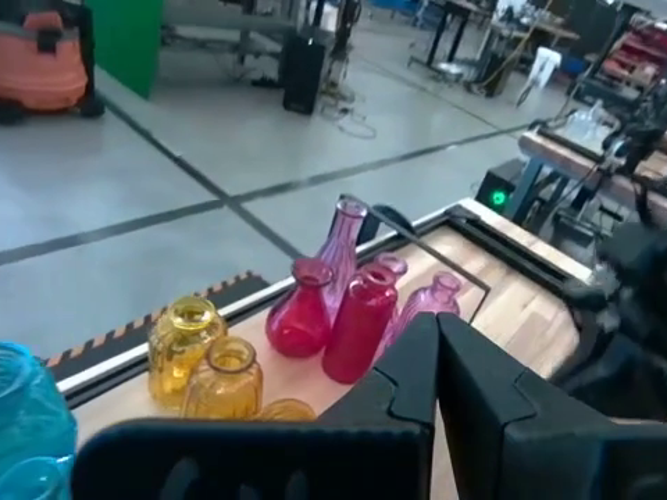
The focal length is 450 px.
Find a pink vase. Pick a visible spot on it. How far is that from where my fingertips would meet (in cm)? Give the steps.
Where the fingertips would meet: pixel (440, 332), depth ≈ 11.0 cm
Pink vase: pixel (335, 254), depth ≈ 49.2 cm
Forward = object depth − fingertip depth = 49.2 − 11.0 = 38.2 cm
Right of the fingertips ≈ -7.9 cm
Down from the fingertips ≈ -1.8 cm
Straight-line distance = √(forward² + right² + down²) = √(38.2² + (-7.9)² + (-1.8)²) = 39.0 cm
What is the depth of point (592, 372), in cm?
28.4
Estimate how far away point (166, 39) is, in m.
3.170
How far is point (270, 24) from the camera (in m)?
3.368
